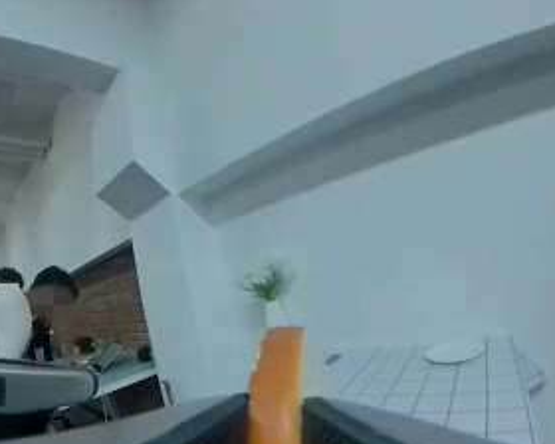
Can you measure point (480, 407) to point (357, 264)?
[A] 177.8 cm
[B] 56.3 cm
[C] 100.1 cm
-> [B] 56.3 cm
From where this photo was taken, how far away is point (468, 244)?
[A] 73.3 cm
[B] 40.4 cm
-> [A] 73.3 cm
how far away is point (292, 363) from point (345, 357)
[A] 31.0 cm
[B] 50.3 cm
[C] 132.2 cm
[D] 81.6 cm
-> [D] 81.6 cm
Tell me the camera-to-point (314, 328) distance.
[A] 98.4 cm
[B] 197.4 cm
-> [A] 98.4 cm
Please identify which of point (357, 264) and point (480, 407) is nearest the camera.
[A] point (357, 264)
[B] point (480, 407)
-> [B] point (480, 407)
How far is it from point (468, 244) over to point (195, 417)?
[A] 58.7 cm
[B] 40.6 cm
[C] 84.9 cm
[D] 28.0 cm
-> [C] 84.9 cm
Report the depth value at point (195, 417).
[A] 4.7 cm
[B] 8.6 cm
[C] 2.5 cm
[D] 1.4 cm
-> [B] 8.6 cm
